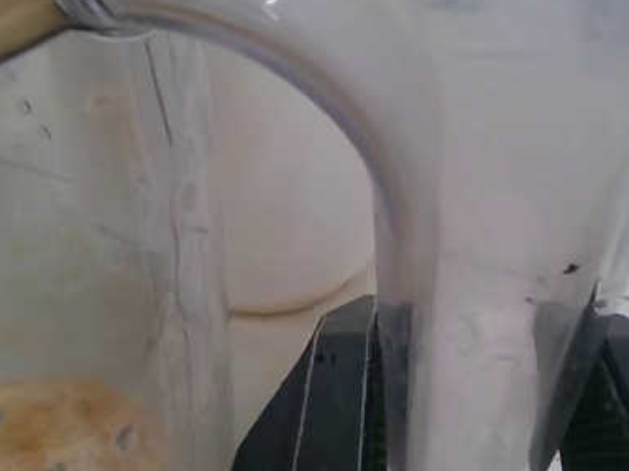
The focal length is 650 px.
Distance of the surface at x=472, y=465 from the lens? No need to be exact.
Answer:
8 cm
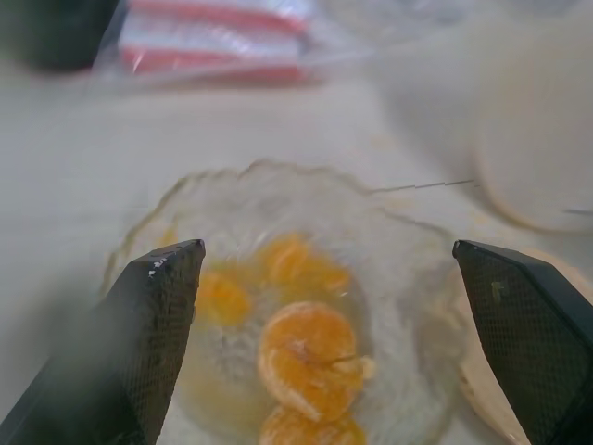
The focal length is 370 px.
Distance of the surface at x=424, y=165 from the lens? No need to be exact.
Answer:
33 cm
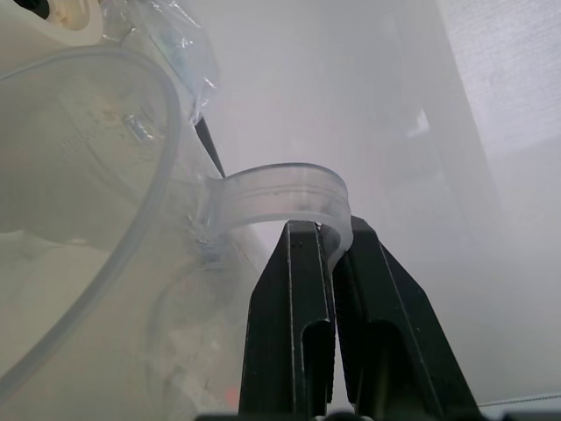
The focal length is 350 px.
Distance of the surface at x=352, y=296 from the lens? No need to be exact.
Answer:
7 cm
